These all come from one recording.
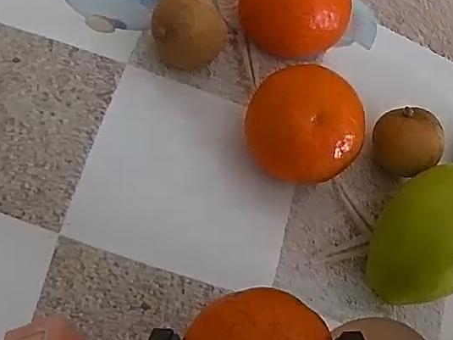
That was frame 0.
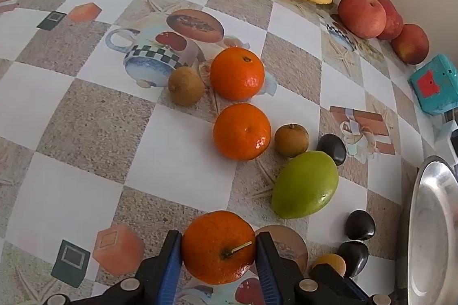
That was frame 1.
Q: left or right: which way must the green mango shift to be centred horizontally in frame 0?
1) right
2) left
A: 2)
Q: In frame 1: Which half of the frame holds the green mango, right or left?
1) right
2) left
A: 1)
